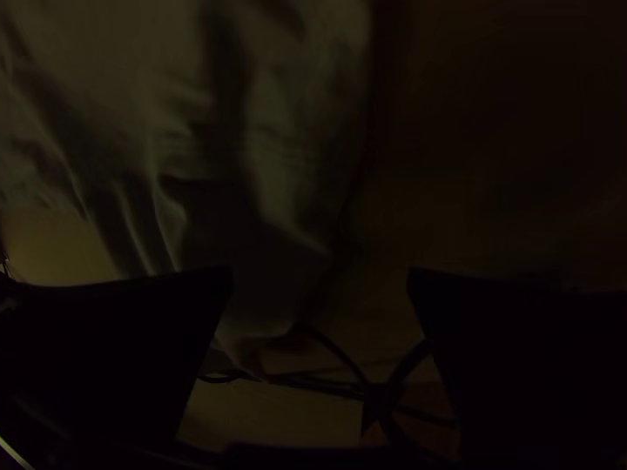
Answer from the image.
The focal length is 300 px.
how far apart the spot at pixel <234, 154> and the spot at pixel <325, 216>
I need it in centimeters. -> roughly 5.0 cm
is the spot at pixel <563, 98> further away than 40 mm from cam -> yes
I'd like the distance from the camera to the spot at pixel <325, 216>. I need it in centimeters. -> roughly 13.5 cm
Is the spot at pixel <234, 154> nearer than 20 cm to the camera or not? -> yes
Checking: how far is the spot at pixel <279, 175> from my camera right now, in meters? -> roughly 0.126 m
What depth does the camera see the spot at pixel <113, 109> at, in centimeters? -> roughly 12.9 cm
